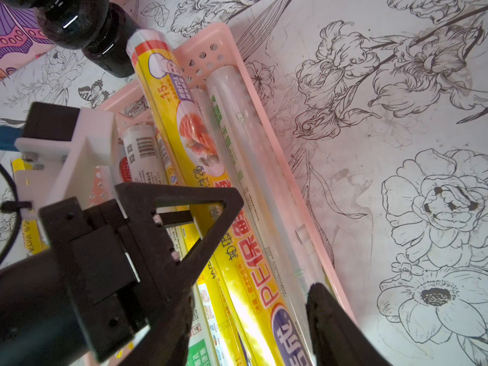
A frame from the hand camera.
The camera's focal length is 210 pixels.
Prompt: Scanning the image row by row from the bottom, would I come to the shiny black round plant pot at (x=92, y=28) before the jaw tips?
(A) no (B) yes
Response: A

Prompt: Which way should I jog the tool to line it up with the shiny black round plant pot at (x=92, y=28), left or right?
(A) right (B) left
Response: B

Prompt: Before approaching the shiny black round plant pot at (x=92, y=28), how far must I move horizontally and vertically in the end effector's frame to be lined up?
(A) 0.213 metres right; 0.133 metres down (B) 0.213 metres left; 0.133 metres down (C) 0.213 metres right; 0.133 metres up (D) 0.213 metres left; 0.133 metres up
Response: D

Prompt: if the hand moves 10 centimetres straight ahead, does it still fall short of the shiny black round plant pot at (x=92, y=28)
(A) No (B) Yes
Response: B

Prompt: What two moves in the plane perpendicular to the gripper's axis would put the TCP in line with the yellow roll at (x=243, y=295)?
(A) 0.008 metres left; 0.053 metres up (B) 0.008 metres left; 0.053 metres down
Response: B

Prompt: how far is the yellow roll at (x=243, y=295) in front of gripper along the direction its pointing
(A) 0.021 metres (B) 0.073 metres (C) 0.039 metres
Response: C

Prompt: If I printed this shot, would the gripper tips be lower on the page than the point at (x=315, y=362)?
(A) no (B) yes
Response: A

